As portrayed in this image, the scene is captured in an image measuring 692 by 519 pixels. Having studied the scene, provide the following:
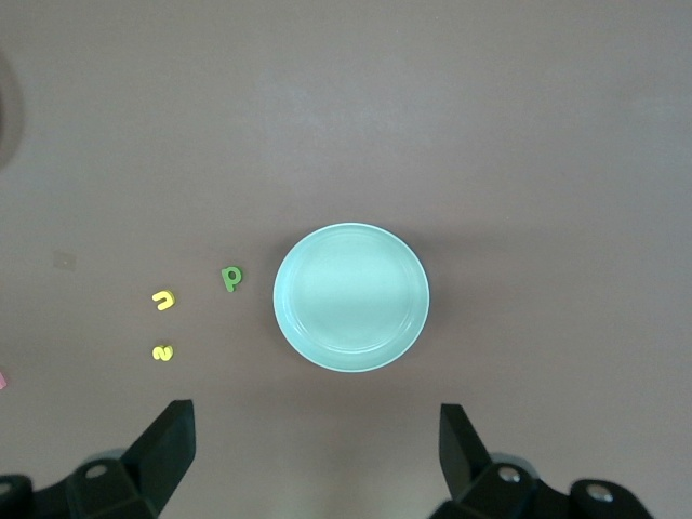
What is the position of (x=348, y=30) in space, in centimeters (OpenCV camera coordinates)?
(0.0, -27.3, 49.2)

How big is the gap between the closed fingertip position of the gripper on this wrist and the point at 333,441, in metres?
0.484

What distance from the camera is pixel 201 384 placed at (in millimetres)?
590

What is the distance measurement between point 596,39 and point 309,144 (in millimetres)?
361

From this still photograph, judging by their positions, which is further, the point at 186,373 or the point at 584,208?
the point at 186,373

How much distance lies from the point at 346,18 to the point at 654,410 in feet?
2.180

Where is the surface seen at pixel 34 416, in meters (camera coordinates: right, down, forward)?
(-0.460, 0.228, 0.606)

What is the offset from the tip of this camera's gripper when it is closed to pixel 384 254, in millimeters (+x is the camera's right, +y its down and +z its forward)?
(57, -68, 375)

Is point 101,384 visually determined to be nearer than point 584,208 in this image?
No

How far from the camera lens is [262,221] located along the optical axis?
54.1 centimetres

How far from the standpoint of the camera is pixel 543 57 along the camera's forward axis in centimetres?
49.4

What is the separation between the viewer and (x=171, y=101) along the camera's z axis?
512 mm

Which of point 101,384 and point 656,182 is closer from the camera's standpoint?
point 656,182

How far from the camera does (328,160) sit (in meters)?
0.523

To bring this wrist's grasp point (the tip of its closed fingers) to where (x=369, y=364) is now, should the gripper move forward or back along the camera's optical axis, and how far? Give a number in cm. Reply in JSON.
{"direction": "forward", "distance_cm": 39.2}

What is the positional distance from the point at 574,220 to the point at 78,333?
68.5 centimetres

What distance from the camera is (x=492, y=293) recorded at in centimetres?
55.4

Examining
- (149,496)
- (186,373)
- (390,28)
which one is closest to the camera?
(149,496)

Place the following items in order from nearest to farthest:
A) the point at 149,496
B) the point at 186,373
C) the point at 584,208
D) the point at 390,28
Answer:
the point at 149,496 < the point at 390,28 < the point at 584,208 < the point at 186,373

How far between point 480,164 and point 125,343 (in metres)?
0.533

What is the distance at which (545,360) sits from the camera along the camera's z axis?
0.571m

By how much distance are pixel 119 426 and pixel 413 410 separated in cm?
42.8

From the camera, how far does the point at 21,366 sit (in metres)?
0.590

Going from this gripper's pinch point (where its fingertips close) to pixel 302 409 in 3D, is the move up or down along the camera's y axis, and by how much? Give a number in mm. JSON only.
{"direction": "down", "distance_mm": 151}

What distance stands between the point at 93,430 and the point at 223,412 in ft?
0.649

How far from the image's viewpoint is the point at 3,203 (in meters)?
0.543

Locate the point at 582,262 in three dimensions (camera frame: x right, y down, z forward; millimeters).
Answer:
(305, 1, 543)
